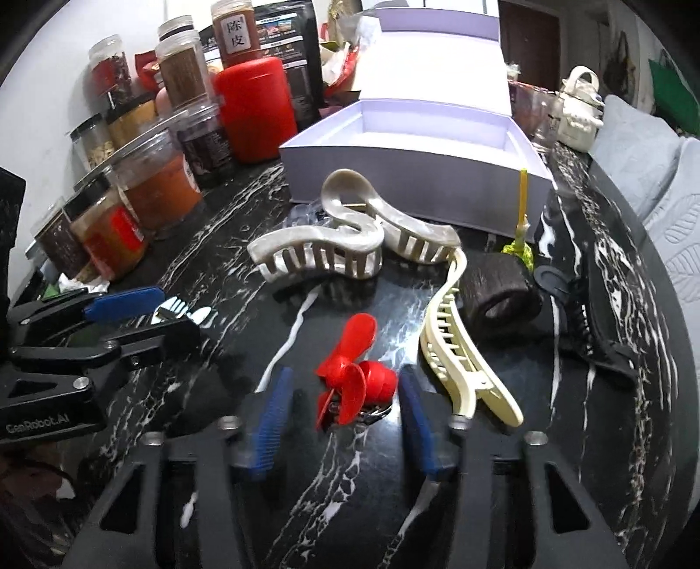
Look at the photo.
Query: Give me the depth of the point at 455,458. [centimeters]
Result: Estimated at 6.3 centimeters.
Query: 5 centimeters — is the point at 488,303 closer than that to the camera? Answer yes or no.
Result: no
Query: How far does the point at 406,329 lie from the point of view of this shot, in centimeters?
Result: Looks like 14.4 centimeters.
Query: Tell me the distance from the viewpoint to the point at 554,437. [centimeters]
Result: About 9.1 centimeters from the camera.
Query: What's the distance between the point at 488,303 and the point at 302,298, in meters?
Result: 0.108 meters
